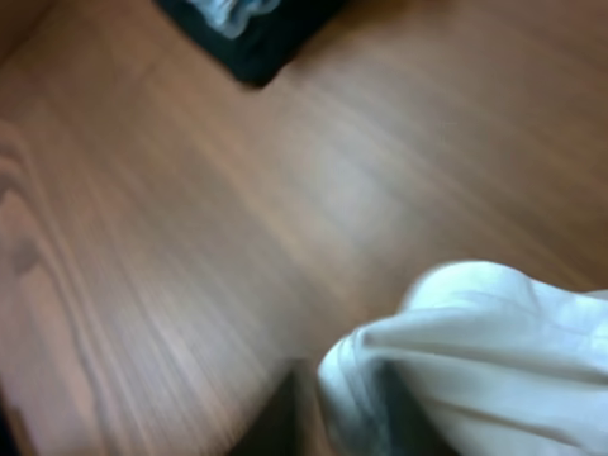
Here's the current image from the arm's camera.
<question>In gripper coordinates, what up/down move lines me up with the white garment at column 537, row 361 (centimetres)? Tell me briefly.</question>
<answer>Shift 11 centimetres down.</answer>
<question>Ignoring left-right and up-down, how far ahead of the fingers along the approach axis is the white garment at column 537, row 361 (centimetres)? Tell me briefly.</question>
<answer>About 13 centimetres, forward only.</answer>
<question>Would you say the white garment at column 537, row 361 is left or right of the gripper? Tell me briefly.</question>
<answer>Right, judging by the image.</answer>
